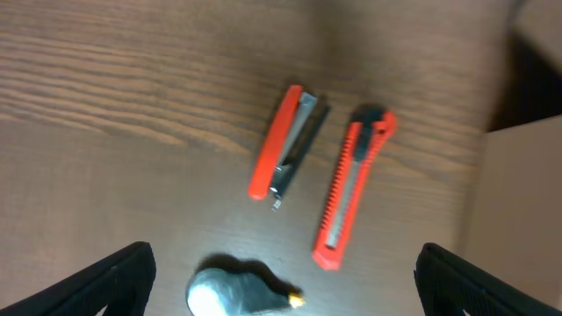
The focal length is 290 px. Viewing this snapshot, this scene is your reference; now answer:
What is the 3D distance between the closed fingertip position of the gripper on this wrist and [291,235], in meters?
0.16

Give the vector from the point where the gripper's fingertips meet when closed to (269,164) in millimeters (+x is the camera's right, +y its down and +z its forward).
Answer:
(-11, -29, 140)

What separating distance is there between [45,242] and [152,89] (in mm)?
168

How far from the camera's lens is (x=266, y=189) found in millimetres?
234

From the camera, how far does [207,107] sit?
0.26m

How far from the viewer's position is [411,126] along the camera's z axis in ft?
0.85

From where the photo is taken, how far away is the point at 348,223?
248mm

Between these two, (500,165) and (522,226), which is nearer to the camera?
(522,226)

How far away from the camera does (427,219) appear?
25.4cm

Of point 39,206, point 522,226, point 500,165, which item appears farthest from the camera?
point 39,206

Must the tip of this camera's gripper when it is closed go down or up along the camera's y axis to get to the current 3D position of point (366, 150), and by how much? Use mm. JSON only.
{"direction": "up", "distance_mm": 41}

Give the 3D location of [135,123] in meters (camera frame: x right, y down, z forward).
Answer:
(-0.136, -0.032, 0.260)

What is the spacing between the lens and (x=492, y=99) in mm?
262

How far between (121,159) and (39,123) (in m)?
0.09

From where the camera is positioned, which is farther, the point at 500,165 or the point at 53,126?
the point at 53,126

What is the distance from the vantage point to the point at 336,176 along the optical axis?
255 millimetres

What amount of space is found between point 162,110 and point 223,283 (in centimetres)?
16.2

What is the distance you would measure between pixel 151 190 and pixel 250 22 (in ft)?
0.59

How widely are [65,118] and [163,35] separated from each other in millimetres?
119

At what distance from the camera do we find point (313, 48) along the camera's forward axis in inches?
10.45

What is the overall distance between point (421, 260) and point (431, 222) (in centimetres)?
18.5

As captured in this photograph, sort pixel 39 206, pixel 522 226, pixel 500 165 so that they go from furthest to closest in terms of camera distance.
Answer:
pixel 39 206, pixel 500 165, pixel 522 226

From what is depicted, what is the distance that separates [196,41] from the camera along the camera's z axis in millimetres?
266

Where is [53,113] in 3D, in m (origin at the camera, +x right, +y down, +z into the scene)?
(-0.213, -0.042, 0.261)

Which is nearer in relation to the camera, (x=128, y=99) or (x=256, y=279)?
(x=256, y=279)

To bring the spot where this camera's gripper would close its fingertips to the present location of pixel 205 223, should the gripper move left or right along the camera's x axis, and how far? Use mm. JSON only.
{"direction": "left", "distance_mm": 69}

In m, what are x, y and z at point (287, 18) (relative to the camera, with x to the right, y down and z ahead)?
(0.004, -0.132, 0.267)
